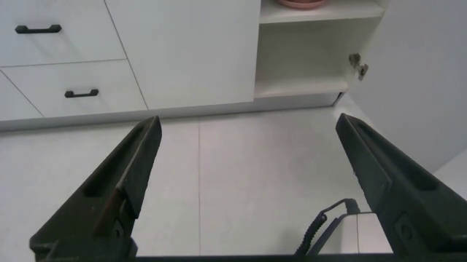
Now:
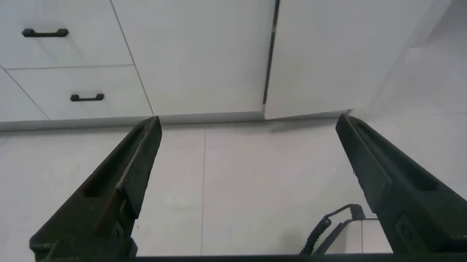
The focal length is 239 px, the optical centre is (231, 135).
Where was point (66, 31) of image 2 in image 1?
[59, 27]
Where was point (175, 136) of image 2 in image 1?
[170, 130]
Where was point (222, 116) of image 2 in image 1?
[216, 110]
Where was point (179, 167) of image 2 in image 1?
[175, 159]
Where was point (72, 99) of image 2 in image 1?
[67, 95]
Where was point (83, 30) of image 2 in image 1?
[76, 25]
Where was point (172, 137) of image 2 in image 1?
[168, 131]
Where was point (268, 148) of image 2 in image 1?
[262, 139]
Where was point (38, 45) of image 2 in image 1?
[31, 42]
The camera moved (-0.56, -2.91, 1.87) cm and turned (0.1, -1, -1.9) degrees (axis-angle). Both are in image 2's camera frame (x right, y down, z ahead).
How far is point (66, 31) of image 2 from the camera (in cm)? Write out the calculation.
Match in image 1: (59, 27)
Lens distortion: small
Without the rotation = (59, 27) rotated by (-0.1, 1, 1.9) degrees = (69, 23)
Parallax in y = 23 - 31 = -8 px, too small to triangulate
Depth ≈ 58.3 cm
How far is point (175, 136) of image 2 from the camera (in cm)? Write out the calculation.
Match in image 1: (170, 130)
Lens distortion: small
Without the rotation = (170, 130) rotated by (-0.1, 1, 1.9) degrees = (175, 128)
Parallax in y = 128 - 136 = -8 px, too small to triangulate
Depth ≈ 91.3 cm
